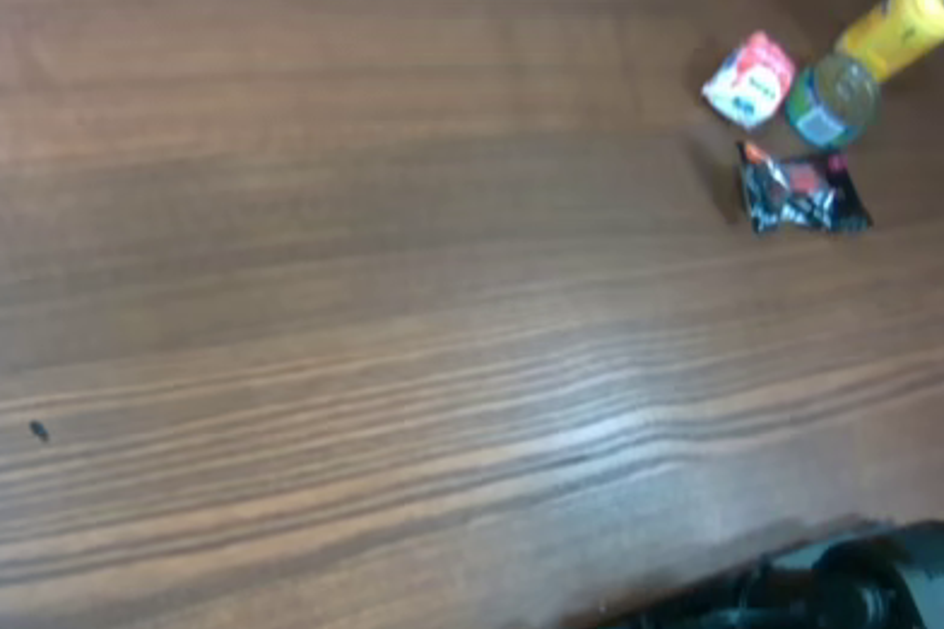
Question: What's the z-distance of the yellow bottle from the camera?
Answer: I'd estimate 645 mm.

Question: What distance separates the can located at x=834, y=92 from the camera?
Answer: That's 651 mm.

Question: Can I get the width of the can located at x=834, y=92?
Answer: Just about 79 mm.

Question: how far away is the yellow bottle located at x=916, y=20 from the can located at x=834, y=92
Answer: Straight line: 88 mm.

